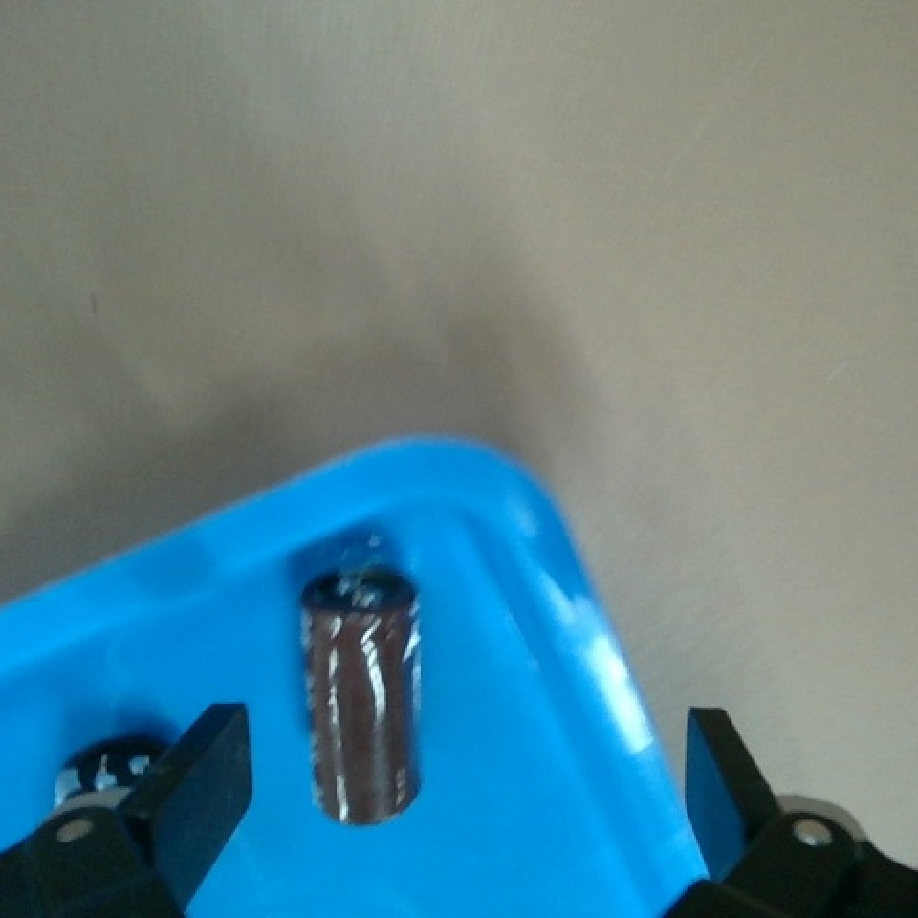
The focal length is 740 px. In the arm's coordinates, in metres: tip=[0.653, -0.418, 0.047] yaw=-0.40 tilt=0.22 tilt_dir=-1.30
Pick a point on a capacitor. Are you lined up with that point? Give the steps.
Capacitor: pixel (360, 697)
Going straight down, the gripper lands at: (455, 644)
Offset right in the picture ≈ -0.024 m
Offset up in the picture ≈ 0.008 m (measured in the arm's xy plane; from this camera angle, the point appears below the landing spot)
Picture right, in the arm's axes = (cos(yaw), sin(yaw)) = (cos(-0.40), sin(-0.40)) = (0.921, -0.389)
Picture up, in the arm's axes = (-sin(yaw), cos(yaw)) = (0.389, 0.921)
Move = offset right * picture right + offset up * picture up = -0.024 * (0.921, -0.389) + 0.008 * (0.389, 0.921) = (-0.019, 0.017) m
New position = tip + move = (0.653, -0.418) + (-0.019, 0.017) = (0.634, -0.401) m
Length of the move = sqrt((-0.019)^2 + 0.017^2) = 0.025 m
Lined up (within 0.02 m)? 0.025 >= 0.02, so no
